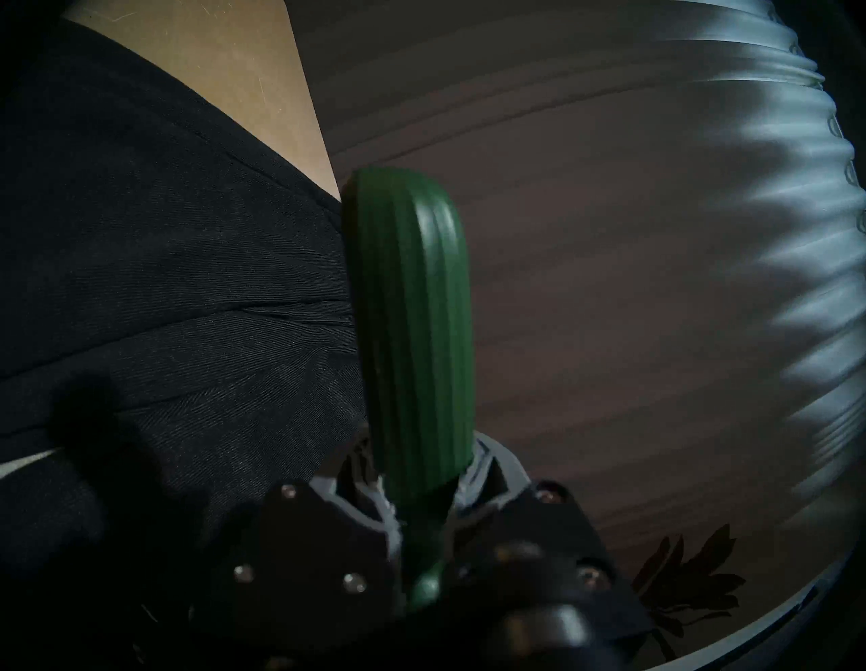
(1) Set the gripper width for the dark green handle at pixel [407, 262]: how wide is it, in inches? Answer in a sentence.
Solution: The dark green handle at pixel [407, 262] measures 1.1in across.
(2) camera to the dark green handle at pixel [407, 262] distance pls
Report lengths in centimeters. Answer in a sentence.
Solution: In this image, the depth of the dark green handle at pixel [407, 262] is roughly 7.1cm.
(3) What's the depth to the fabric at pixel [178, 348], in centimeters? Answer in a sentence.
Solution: The fabric at pixel [178, 348] lies at roughly 15.0cm from the camera.
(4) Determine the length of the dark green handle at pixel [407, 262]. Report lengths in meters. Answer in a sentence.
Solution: Based on the photo, the length of the dark green handle at pixel [407, 262] is estimated at 0.083m.
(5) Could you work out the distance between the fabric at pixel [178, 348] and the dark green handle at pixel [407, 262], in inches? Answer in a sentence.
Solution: Taking depth into account, the fabric at pixel [178, 348] and the dark green handle at pixel [407, 262] are 5.7in apart.
